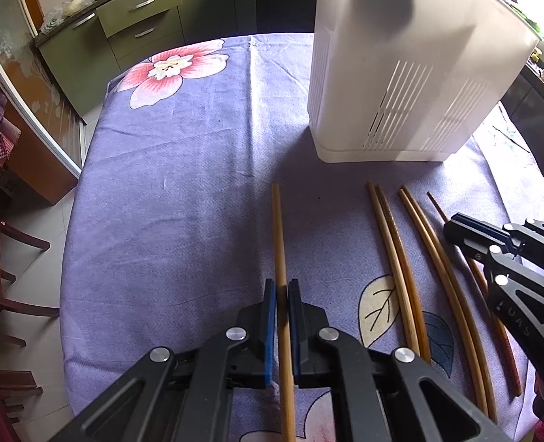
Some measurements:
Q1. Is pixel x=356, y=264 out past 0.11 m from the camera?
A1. Yes

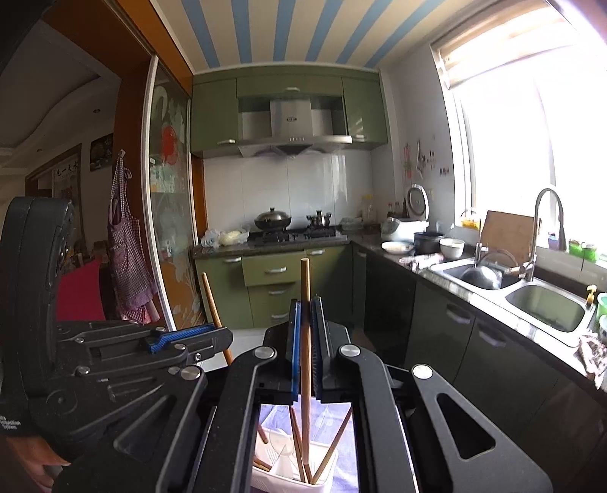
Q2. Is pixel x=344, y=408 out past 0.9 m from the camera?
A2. No

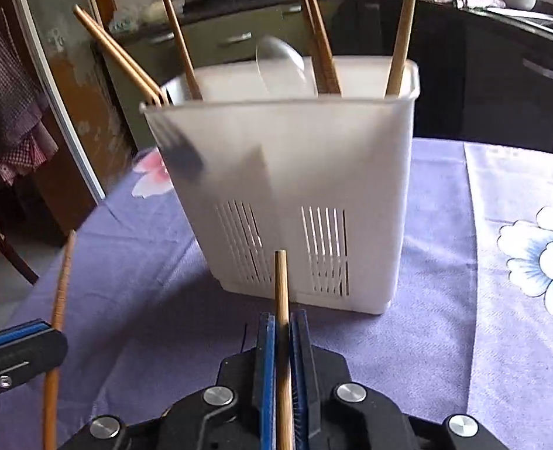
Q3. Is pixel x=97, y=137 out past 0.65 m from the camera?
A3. Yes

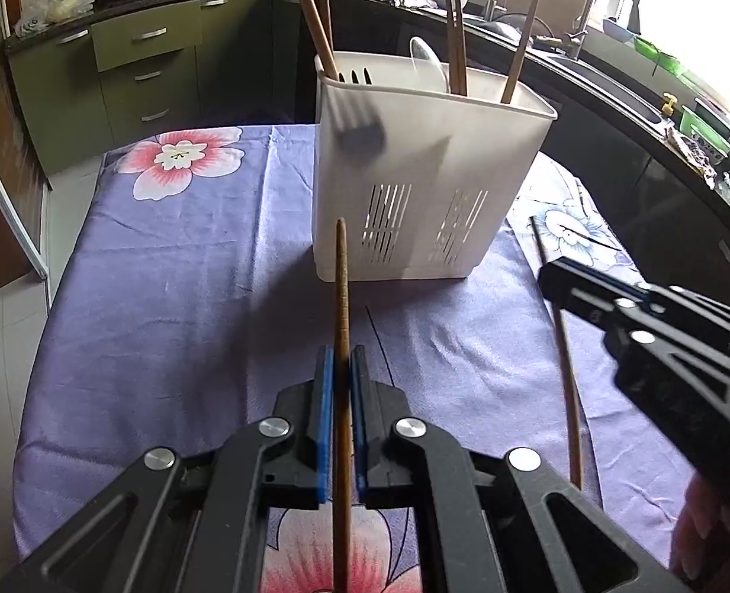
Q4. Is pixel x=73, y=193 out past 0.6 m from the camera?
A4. Yes

